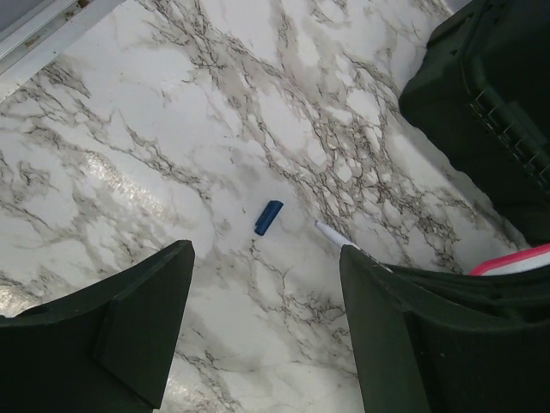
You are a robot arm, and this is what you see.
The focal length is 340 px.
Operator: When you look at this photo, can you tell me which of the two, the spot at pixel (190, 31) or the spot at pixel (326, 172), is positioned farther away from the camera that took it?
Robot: spot at pixel (326, 172)
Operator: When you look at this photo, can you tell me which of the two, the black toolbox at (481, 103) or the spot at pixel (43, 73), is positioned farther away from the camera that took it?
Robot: black toolbox at (481, 103)
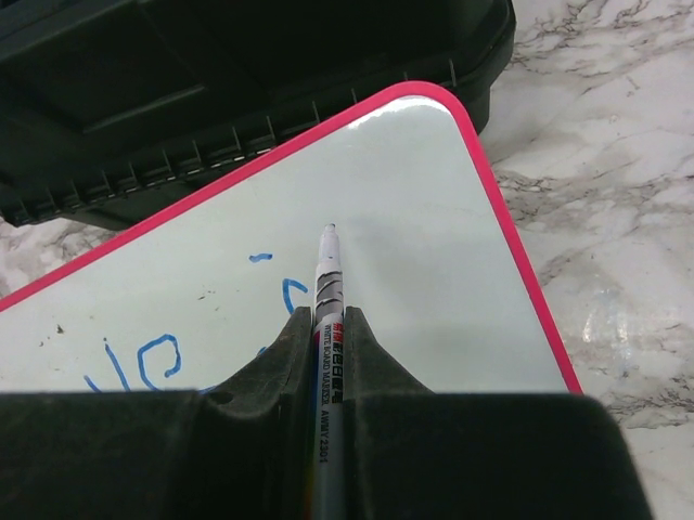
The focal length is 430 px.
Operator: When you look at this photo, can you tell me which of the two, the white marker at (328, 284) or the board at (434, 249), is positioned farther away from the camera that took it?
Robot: board
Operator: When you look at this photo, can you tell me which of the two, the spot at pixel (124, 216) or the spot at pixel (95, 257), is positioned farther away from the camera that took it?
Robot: spot at pixel (124, 216)
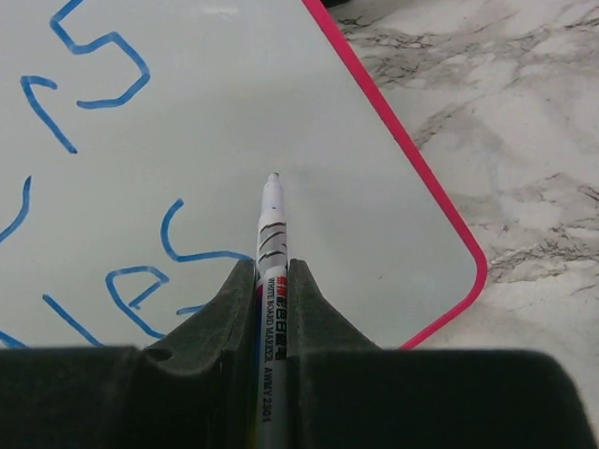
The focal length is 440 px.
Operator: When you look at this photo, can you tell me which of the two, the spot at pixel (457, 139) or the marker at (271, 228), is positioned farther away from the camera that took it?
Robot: spot at pixel (457, 139)
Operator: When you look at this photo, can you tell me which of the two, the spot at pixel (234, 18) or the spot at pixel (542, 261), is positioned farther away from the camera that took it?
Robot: spot at pixel (542, 261)
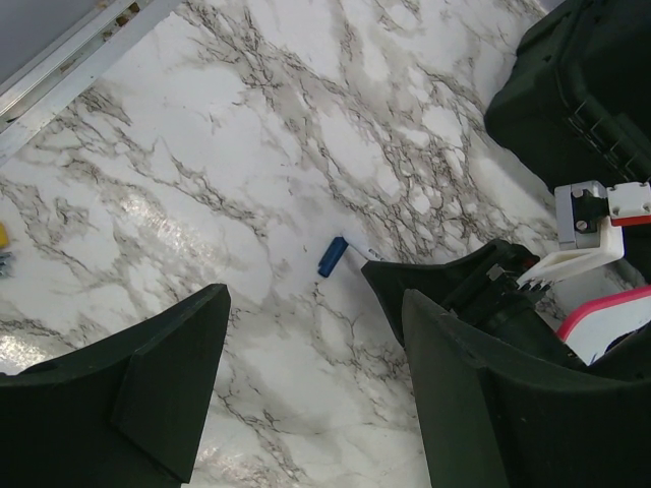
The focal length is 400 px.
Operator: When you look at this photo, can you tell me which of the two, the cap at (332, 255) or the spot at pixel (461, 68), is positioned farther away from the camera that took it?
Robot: spot at pixel (461, 68)
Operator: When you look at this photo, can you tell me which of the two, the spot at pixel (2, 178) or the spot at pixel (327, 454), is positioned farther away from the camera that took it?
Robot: spot at pixel (327, 454)
